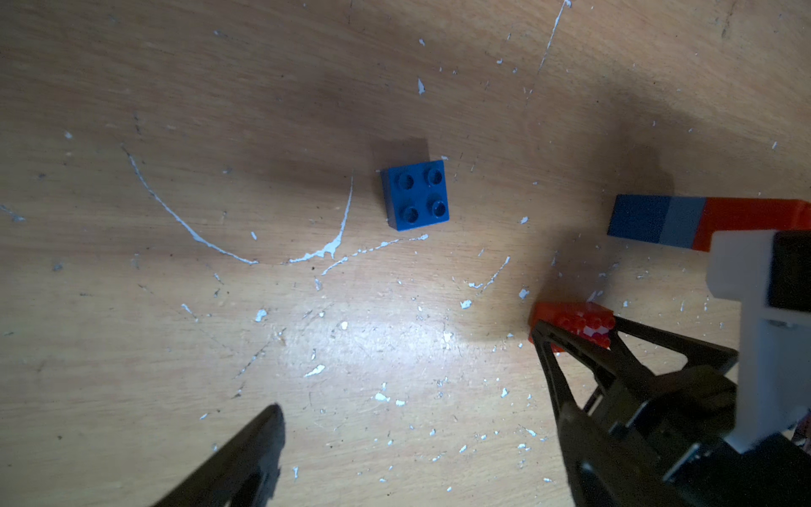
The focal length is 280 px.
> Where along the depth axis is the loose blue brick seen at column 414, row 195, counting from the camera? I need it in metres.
about 0.153 metres
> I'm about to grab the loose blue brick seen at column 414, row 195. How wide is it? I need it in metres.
about 0.035 metres
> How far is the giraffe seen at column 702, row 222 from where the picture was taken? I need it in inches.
about 7.0 inches
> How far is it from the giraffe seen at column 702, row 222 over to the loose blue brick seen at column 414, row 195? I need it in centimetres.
about 18.2 centimetres
